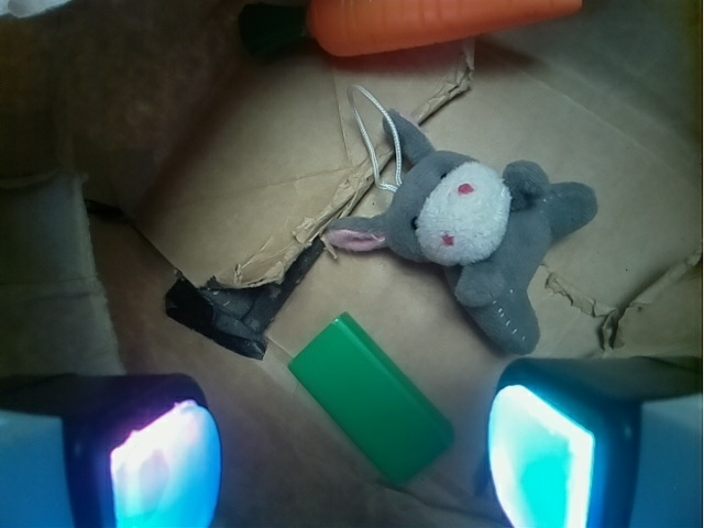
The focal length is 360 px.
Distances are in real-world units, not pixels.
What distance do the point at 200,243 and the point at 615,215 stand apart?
0.17 meters

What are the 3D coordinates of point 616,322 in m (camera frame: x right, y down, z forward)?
(0.104, 0.020, 0.128)

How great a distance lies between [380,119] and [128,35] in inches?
4.14

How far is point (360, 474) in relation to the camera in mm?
144

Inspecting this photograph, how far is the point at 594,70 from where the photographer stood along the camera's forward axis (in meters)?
0.14

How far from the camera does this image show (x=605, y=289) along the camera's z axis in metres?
0.13

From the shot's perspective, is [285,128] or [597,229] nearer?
[597,229]

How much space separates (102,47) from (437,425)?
0.19m

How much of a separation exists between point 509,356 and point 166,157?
0.17 meters

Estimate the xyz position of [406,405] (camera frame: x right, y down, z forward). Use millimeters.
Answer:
(26, 49, 131)

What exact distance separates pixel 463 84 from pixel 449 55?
0.043 ft

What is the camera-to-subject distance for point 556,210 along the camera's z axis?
115mm

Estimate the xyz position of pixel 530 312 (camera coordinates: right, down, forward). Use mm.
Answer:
(65, 14, 119)

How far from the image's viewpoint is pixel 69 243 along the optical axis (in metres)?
0.10

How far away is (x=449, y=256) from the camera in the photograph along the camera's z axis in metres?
0.11

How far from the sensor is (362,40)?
134 millimetres

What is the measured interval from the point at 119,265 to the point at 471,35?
16.1 centimetres

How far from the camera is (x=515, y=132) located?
0.14 metres

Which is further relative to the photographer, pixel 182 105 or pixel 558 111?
pixel 182 105

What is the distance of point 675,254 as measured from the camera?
12.9 cm
